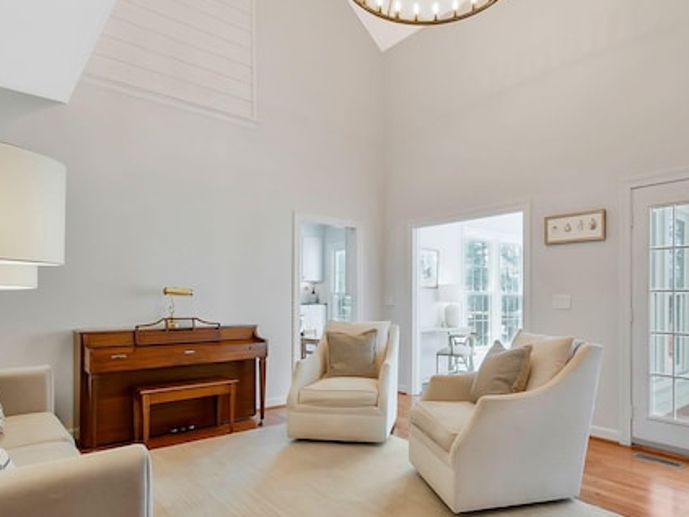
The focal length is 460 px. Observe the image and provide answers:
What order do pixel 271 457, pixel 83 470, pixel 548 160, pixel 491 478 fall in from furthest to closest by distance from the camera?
pixel 548 160 → pixel 271 457 → pixel 491 478 → pixel 83 470

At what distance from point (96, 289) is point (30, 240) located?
9.92ft

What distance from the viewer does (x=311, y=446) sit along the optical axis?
3374mm

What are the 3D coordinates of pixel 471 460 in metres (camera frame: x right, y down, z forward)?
(0.63, 1.01, 2.16)

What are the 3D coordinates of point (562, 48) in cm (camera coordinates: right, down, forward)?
(187, -178, 386)

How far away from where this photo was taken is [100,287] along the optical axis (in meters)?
3.99

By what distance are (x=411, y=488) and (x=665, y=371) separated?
2.11 m

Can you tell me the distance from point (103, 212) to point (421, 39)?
3.74 metres

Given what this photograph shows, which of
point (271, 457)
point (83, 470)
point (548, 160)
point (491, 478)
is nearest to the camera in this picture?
point (83, 470)

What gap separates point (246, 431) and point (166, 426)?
2.24 ft

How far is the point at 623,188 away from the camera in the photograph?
3.37 metres

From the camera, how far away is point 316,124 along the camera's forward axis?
17.3 feet

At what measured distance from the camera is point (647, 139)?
3.26 m

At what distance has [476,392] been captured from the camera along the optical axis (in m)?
2.67

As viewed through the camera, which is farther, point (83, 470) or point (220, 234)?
point (220, 234)

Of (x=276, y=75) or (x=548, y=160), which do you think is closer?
(x=548, y=160)

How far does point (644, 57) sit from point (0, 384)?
4.78 metres

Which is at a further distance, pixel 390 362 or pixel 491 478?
pixel 390 362

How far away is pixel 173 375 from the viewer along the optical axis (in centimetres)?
407

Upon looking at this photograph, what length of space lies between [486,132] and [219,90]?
262 centimetres

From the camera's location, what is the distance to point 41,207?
126 centimetres

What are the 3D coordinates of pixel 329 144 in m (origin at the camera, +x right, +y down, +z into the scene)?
(-0.14, -1.27, 5.35)

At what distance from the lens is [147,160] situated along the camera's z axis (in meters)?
4.29
